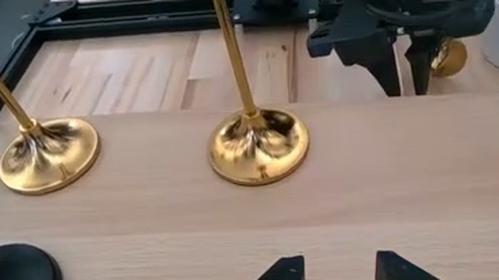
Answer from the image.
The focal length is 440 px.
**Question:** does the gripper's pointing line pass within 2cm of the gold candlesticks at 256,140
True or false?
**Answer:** False.

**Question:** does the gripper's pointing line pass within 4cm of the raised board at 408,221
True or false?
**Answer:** False.

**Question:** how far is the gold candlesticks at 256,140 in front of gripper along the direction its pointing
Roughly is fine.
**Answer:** Moving straight along its axis, the tool tip reaches the level of the gold candlesticks at 256,140 after 18cm.

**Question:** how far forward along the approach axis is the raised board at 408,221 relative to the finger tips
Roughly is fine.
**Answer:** Along the gripper's pointing direction, the raised board at 408,221 lies ahead of the fingertips by 13cm.

